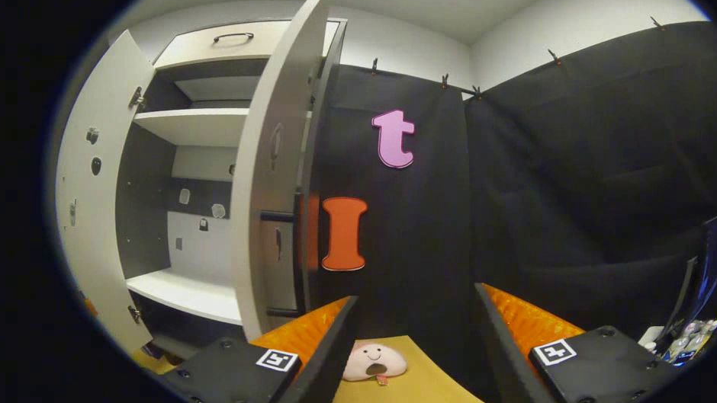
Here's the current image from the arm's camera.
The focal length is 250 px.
- lens-to-pixel <483, 22> distance (cm): 134
- pixel <477, 219> distance from viewpoint (cm): 101
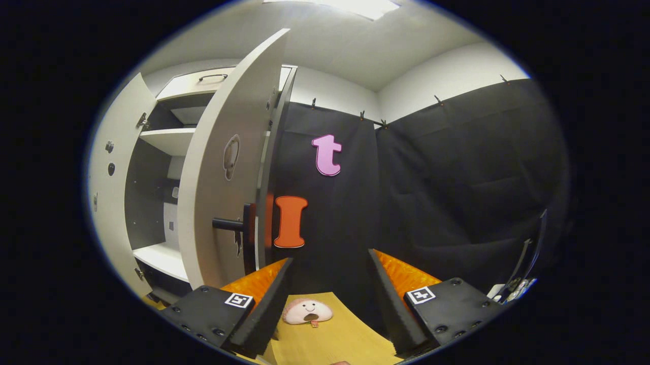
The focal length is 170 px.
- lens-to-pixel <317, 152> distance (cm): 101
- pixel <321, 76> distance from viewpoint (cm): 159
